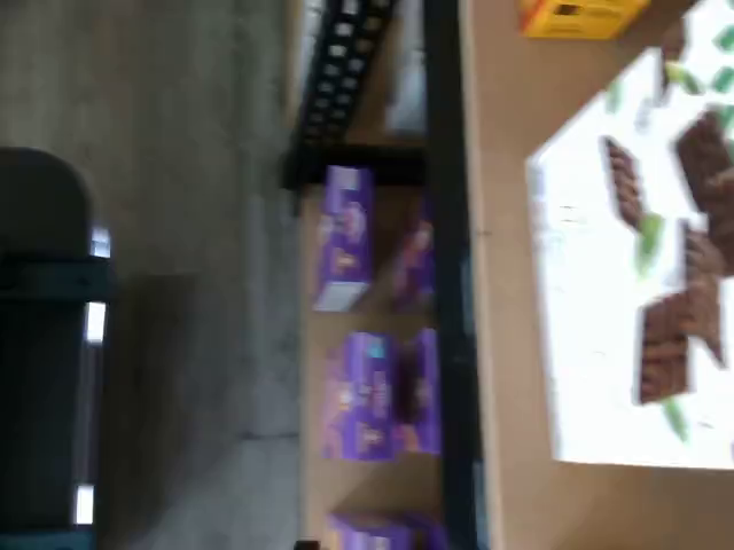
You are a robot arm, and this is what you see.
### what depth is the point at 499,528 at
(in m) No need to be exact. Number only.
0.30

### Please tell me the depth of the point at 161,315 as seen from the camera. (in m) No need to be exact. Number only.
0.99

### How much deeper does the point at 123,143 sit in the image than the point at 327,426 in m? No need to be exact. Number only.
0.15

